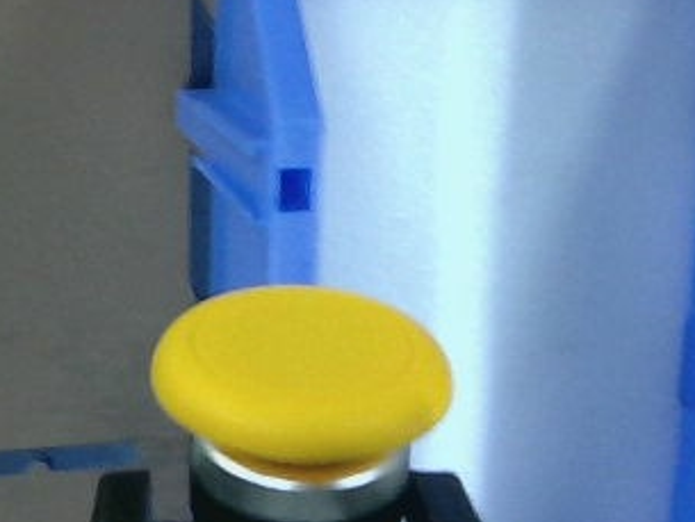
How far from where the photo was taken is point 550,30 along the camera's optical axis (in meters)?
0.372

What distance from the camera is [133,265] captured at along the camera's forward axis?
1.232 ft

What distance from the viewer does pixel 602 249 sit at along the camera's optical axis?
398 millimetres

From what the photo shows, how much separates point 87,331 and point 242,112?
0.414ft

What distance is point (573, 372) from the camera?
41.0 cm

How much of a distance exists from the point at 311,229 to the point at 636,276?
193 mm

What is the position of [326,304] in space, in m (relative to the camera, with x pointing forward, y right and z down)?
(0.167, -0.003, 0.007)

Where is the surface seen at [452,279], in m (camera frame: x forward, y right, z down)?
(0.384, 0.036, 0.006)

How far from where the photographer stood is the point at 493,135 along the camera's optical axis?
37.5 cm

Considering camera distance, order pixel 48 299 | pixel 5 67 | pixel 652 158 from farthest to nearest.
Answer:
pixel 652 158, pixel 48 299, pixel 5 67

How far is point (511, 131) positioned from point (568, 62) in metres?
0.031

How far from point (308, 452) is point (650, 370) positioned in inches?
11.71

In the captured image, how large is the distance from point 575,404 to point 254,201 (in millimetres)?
197

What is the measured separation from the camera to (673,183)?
398 millimetres

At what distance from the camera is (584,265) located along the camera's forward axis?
0.398 metres

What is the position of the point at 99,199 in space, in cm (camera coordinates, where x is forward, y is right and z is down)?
(36.5, -8.7, -2.1)

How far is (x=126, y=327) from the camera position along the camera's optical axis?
0.381m

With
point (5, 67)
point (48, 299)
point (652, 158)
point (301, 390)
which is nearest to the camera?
point (301, 390)

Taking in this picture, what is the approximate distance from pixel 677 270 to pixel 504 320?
0.068m

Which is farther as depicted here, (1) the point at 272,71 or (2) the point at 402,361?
(1) the point at 272,71

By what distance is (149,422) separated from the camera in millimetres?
394

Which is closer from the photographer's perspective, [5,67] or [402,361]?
[402,361]
